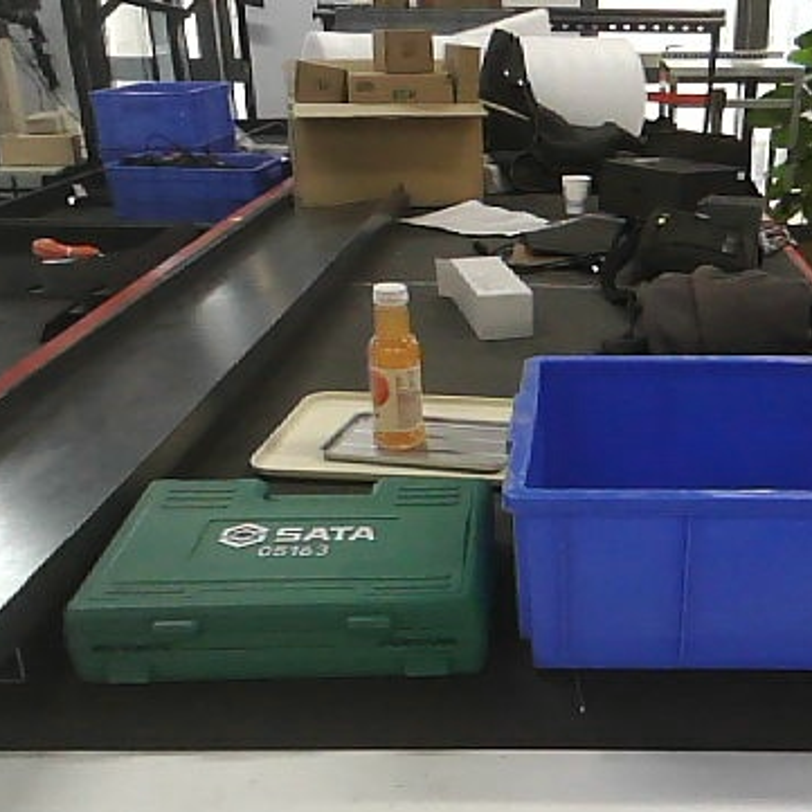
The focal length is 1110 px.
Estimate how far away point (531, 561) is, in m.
0.902
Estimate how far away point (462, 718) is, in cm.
92.3
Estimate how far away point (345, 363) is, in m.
1.687
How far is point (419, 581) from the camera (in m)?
0.946
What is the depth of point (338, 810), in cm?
85.4
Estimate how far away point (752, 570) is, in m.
0.896
